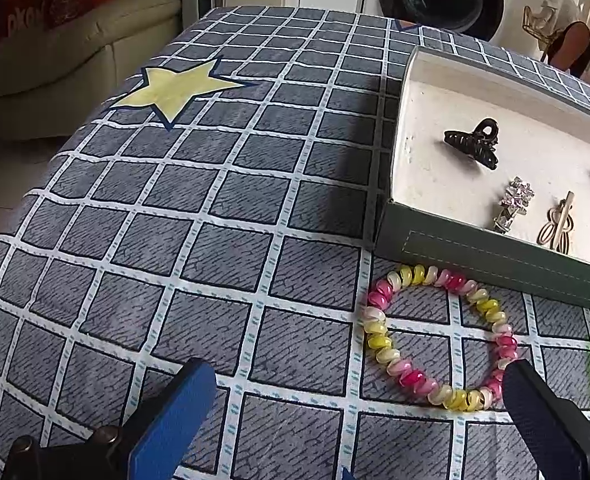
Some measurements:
1. Depth to the spot at pixel column 496, row 400, please.
[a] 11.4 cm [b] 5.9 cm
[a]
2. distance camera the spot at pixel column 409, row 360
[a] 21.1 cm [b] 12.9 cm
[b]
3. Give me the range from the camera to the spot at pixel column 333, row 319.
[a] 25.7 cm [b] 7.9 cm [c] 14.2 cm
[c]
4. The spot at pixel column 99, row 297 closer than 34 cm to the lens?
[a] Yes [b] No
[a]
5. Can you tell if the spot at pixel column 566, row 432 is closer to the camera than the spot at pixel column 244, row 201?
[a] Yes [b] No
[a]
